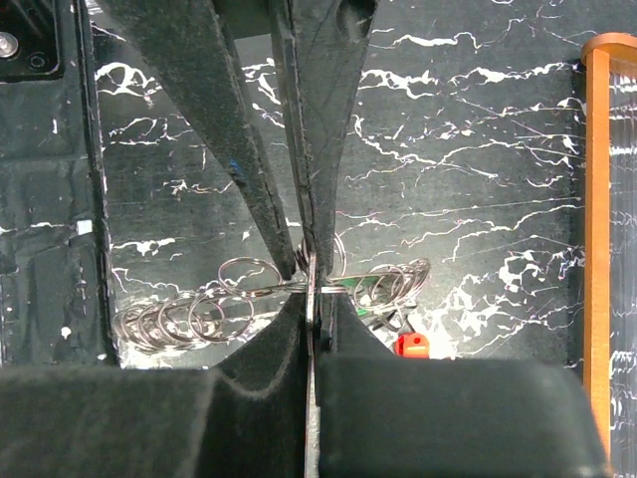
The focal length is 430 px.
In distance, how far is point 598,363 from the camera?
0.346 metres

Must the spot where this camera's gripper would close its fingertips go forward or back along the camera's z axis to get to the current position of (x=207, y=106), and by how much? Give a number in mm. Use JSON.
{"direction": "back", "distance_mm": 57}

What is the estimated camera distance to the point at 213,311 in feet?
1.056

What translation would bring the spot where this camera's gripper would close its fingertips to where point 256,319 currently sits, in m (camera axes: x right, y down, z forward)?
(-0.047, 0.041, 0.178)

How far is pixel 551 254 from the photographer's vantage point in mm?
381

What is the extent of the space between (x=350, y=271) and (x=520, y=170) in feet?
0.619

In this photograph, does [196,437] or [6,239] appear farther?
[6,239]

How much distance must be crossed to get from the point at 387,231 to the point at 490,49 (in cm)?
21.3

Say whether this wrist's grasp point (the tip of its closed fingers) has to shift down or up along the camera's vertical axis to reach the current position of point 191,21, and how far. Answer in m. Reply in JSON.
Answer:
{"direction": "up", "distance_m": 0.059}

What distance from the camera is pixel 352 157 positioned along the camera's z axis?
0.363 meters

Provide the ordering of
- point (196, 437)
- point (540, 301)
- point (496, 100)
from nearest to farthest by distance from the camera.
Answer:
1. point (196, 437)
2. point (540, 301)
3. point (496, 100)

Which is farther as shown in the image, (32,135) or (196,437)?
(32,135)

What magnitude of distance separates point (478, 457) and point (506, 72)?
449 mm

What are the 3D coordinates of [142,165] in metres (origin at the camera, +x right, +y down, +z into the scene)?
(-0.132, -0.055, 0.334)

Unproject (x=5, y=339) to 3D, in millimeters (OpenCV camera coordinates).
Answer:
(-210, 67, 300)

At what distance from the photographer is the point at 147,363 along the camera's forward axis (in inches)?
12.26

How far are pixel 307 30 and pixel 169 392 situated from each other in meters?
0.073

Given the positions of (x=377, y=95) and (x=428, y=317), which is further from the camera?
(x=377, y=95)

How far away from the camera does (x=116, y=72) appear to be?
342 mm

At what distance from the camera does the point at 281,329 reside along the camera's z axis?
10.0 cm

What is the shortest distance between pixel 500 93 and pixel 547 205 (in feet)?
0.379

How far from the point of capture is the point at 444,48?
39.8cm

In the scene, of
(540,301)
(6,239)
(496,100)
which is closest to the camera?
(6,239)

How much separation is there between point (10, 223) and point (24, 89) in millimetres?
102

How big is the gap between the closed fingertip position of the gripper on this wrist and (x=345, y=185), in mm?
219

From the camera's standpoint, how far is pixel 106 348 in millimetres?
309

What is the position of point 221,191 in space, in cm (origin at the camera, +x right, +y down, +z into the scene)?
(-7.5, -3.7, 34.0)
